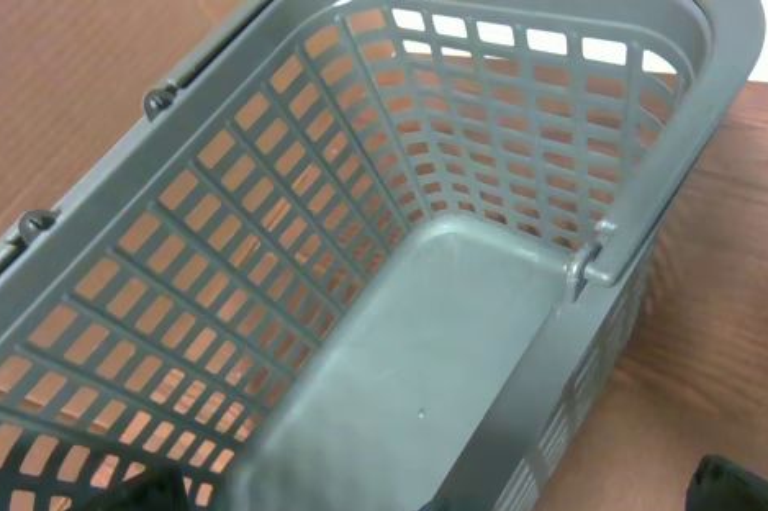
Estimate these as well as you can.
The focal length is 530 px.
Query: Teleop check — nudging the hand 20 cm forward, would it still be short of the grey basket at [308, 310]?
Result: Yes.
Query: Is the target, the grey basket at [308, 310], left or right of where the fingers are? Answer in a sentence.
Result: With respect to the fingers, the grey basket at [308, 310] is located on the left.
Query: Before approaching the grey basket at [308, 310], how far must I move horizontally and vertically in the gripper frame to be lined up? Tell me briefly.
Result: Move 11.1 cm left and 14.3 cm down.
